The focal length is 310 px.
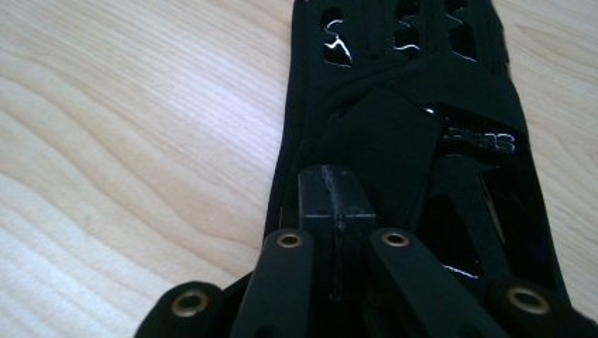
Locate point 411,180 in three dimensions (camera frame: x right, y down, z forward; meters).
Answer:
(0.036, 0.004, 0.099)

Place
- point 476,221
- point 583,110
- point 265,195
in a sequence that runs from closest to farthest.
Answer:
1. point 476,221
2. point 265,195
3. point 583,110

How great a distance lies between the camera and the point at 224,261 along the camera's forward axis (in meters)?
0.109

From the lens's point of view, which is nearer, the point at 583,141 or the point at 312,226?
the point at 312,226

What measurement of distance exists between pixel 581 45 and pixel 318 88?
0.466ft

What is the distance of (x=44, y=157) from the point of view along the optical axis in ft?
0.401

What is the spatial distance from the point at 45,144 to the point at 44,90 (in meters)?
0.028

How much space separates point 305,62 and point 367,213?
0.082 m

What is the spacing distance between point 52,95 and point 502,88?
19.1cm

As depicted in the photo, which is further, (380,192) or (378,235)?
(380,192)

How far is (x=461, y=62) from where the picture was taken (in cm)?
12.9

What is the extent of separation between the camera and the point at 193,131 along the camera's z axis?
128 mm

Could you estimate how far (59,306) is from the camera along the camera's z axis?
4.01 inches

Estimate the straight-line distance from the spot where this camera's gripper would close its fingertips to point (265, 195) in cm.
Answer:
2.2

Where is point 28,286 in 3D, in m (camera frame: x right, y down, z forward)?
(-0.092, 0.040, 0.104)

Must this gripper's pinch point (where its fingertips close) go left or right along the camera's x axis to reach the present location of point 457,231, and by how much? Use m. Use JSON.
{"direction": "right", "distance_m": 0.040}

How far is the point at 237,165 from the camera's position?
12.3 cm

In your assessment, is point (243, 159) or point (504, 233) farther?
point (243, 159)

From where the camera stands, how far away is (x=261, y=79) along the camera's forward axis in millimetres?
140

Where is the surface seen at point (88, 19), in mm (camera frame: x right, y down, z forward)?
(-104, -74, 151)

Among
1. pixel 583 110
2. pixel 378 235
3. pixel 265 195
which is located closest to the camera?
pixel 378 235

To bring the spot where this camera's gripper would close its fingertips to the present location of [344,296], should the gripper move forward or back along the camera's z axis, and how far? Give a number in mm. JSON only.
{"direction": "back", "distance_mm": 37}

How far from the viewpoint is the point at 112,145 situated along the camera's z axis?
0.410ft

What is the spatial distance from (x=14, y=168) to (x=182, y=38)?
8.8 centimetres

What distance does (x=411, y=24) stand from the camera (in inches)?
5.49

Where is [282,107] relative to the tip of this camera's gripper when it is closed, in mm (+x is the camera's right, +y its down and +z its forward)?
(-16, -33, 18)
